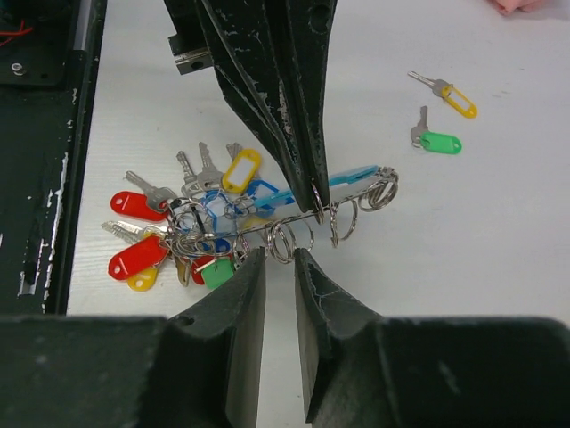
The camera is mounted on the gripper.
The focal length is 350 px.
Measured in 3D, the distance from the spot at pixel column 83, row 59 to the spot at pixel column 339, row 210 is 11.4 in.
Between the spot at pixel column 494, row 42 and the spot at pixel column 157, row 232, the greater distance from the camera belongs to the spot at pixel column 494, row 42.
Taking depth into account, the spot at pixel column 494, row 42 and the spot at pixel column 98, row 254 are 20.4 in apart.
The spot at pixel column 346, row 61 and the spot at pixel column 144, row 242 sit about 11.4 in from each other.
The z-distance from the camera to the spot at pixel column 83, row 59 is 13.3 in.
